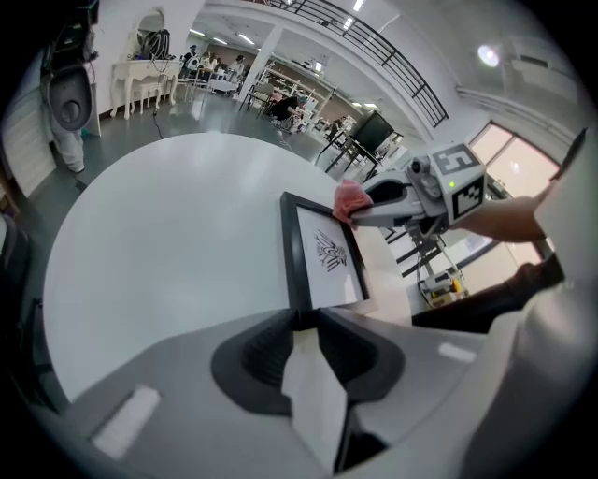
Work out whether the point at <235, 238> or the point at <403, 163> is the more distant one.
the point at <403, 163>
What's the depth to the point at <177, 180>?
0.11 m
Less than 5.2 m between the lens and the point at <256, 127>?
yes
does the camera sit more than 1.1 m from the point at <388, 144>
yes
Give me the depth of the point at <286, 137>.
2.61 m
